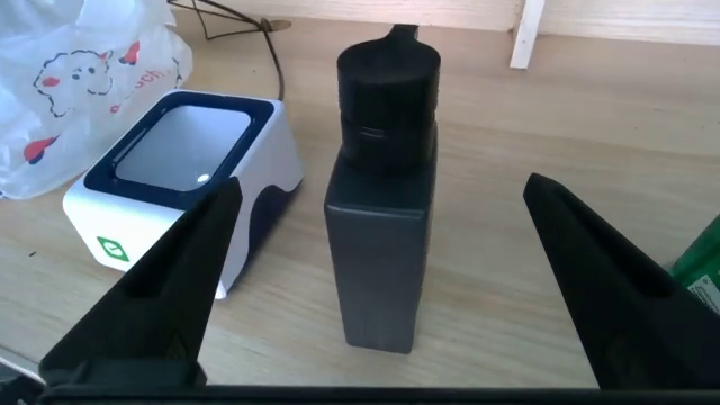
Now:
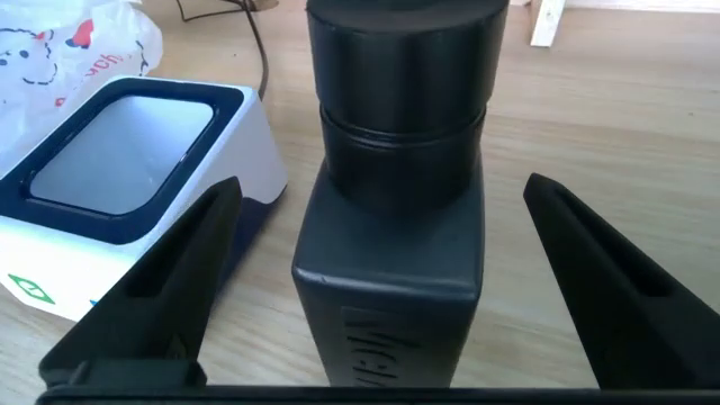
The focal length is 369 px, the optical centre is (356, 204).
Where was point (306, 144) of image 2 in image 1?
[318, 147]
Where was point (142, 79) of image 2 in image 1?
[192, 92]
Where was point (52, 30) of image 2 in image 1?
[111, 51]
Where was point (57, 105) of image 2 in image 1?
[112, 111]
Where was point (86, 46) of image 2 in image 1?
[133, 63]
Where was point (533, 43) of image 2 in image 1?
[512, 65]
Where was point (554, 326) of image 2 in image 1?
[509, 285]
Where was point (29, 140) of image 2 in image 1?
[92, 139]
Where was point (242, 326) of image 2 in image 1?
[270, 283]
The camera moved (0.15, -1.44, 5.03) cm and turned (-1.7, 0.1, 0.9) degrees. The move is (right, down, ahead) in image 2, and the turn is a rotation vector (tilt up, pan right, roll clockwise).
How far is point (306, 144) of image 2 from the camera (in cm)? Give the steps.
Same point in image 1: (318, 147)
Lens distortion: small
Corrected for the turn = (318, 147) rotated by (1.7, -0.1, -0.9) degrees = (316, 136)
Disparity in x = 316 - 306 = 10 px
Pixels from centre = 316 - 356 = -40 px
Depth = (focal length * move right - pixels from centre * move ahead) / disparity = (369 * 0.15 - (-40) * 5.03) / 10 = (55.35 - (-201.2)) / 10 = 256.55 / 10 = 25.7 cm
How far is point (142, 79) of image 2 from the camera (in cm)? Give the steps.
Same point in image 1: (192, 92)
Lens distortion: small
Corrected for the turn = (192, 92) rotated by (1.7, -0.1, -0.9) degrees = (188, 82)
Disparity in x = 188 - 142 = 46 px
Pixels from centre = 188 - 356 = -168 px
Depth = (focal length * move right - pixels from centre * move ahead) / disparity = (369 * 0.15 - (-168) * 5.03) / 46 = (55.35 - (-845.04)) / 46 = 900.39 / 46 = 19.6 cm
